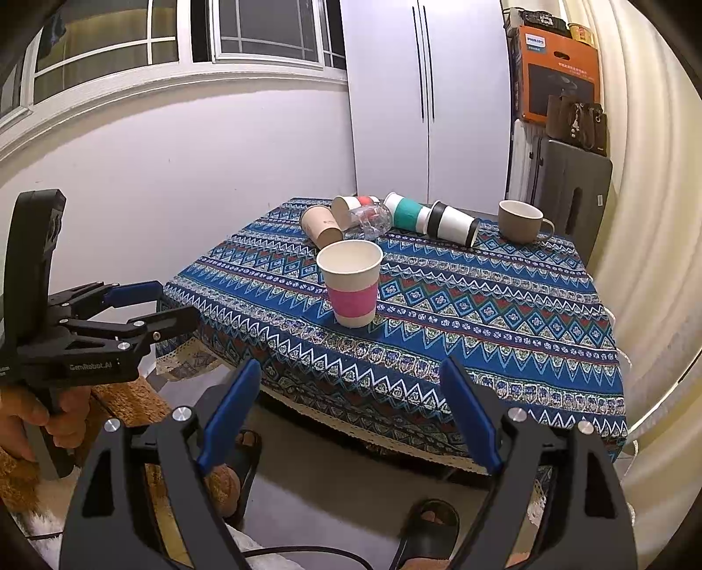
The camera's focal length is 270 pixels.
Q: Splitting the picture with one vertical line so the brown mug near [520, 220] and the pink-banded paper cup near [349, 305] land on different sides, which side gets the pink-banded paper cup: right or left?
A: left
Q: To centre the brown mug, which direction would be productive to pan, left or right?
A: right
